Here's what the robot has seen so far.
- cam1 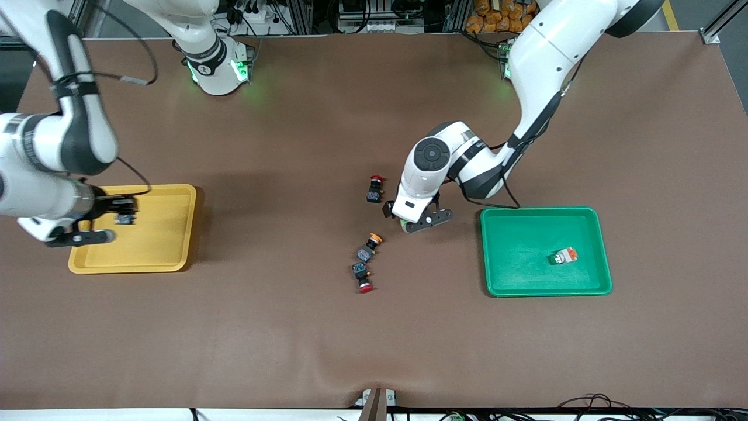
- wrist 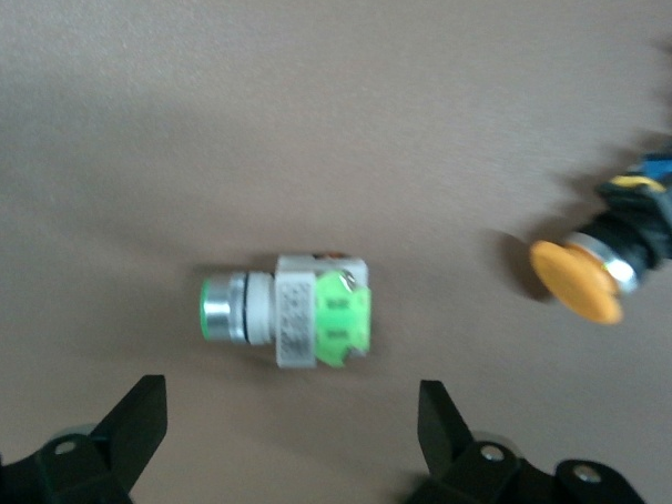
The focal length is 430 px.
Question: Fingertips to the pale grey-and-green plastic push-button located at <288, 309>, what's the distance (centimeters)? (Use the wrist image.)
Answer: 4.0 cm

